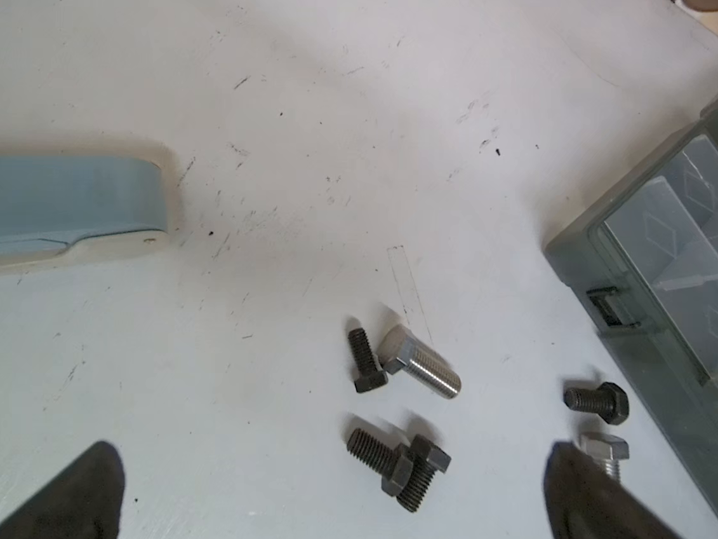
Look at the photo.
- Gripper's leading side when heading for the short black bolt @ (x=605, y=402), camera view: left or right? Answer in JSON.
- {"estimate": "right"}
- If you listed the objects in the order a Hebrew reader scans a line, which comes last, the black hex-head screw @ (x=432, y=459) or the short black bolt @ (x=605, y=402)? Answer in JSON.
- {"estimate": "the black hex-head screw"}
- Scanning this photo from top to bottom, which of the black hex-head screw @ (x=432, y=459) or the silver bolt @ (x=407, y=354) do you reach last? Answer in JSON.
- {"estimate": "the black hex-head screw"}
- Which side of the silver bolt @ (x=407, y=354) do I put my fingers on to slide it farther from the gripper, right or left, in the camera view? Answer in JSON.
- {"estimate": "left"}
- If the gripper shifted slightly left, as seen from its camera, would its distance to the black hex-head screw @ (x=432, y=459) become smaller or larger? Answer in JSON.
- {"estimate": "larger"}
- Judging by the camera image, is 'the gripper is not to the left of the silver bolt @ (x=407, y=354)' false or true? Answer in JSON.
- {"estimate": "false"}
